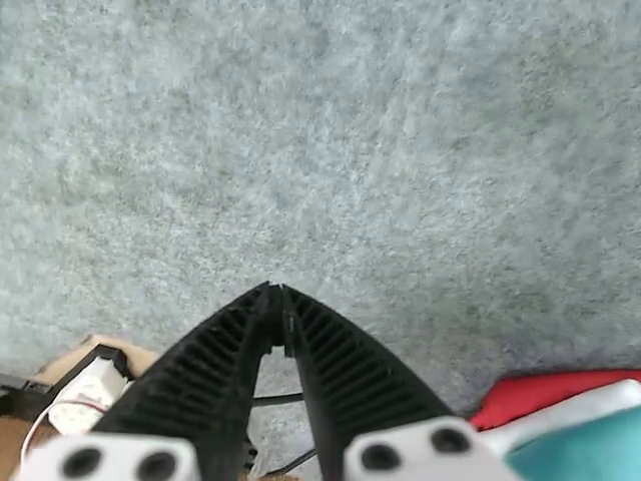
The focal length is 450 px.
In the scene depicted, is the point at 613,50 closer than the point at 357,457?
No

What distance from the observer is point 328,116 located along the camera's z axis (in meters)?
0.189

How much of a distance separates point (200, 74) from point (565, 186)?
0.158 m

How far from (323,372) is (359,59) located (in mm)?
124

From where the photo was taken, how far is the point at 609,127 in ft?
0.575

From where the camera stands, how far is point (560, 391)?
23.1cm

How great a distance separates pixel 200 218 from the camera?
0.732 ft

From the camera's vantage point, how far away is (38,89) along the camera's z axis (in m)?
0.197

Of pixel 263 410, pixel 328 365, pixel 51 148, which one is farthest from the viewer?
pixel 263 410

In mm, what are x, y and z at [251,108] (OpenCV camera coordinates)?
(-26, -52, 191)

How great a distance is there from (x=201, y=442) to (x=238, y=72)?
0.477ft

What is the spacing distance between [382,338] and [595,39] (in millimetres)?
166

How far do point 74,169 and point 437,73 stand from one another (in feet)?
0.555

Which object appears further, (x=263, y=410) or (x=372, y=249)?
(x=263, y=410)

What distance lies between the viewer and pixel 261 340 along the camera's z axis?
0.116 m

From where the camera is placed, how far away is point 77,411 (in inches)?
10.60

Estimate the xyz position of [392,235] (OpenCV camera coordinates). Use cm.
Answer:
(3.7, 0.1, 21.5)

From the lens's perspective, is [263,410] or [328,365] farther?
[263,410]

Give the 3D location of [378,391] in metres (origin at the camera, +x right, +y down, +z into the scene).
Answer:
(0.013, 0.032, 0.091)

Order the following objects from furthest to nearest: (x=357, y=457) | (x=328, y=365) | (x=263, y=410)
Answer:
(x=263, y=410), (x=328, y=365), (x=357, y=457)

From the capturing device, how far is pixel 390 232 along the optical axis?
0.702 feet

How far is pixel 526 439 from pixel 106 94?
25.3 centimetres

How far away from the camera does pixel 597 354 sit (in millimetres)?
236
